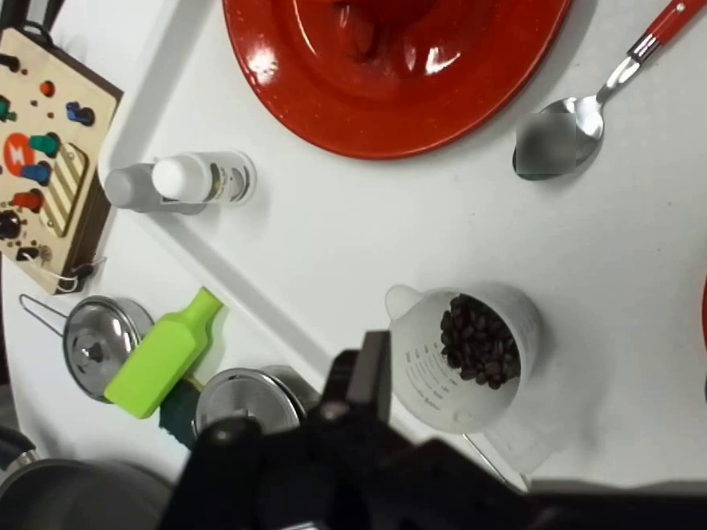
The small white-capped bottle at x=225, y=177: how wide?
3.7cm

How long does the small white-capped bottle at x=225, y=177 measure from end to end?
7.8cm

